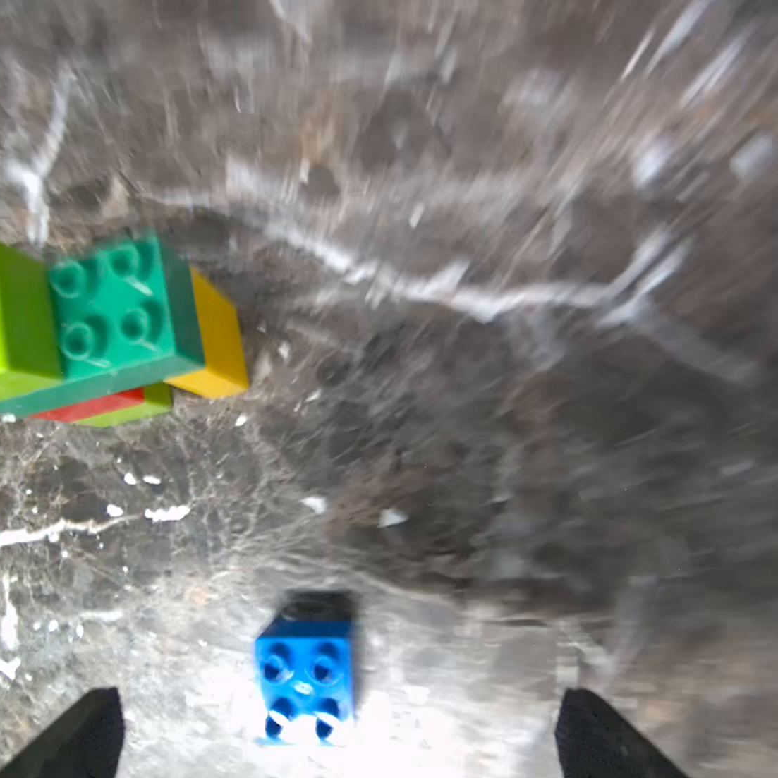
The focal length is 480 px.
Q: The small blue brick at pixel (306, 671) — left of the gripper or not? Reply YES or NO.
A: YES.
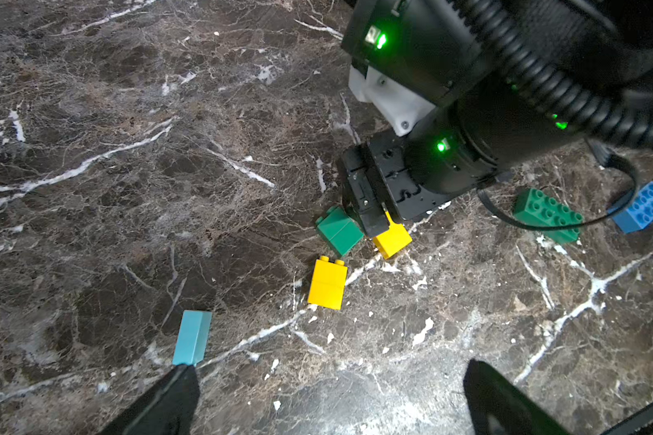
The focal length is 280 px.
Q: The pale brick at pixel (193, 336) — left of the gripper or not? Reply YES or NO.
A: YES.
